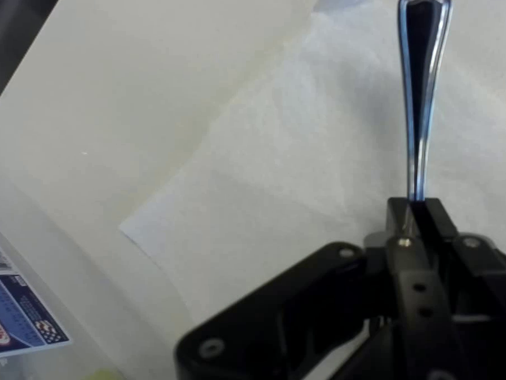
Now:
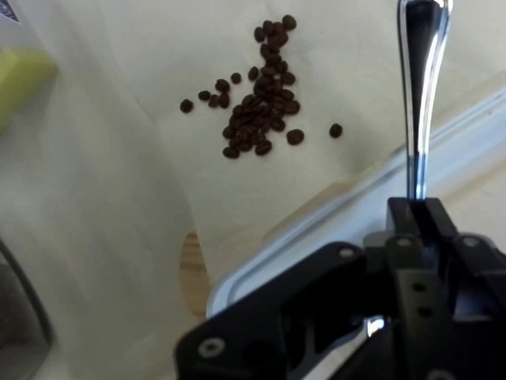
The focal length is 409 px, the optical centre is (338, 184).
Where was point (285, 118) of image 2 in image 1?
out of view
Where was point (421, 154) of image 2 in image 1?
moved
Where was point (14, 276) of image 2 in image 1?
out of view
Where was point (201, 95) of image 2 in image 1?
out of view
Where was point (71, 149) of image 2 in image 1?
out of view
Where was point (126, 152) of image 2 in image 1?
out of view
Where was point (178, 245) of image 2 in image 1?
out of view
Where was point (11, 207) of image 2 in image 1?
out of view
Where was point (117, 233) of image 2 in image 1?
out of view
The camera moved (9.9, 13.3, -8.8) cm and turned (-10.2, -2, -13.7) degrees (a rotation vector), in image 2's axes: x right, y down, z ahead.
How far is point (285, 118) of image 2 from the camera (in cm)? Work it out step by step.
In image 1: out of view, so can't triangulate
Depth: about 27.3 cm
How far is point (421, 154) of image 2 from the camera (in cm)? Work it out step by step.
In image 1: it moved, so can't triangulate
Depth: about 15.9 cm
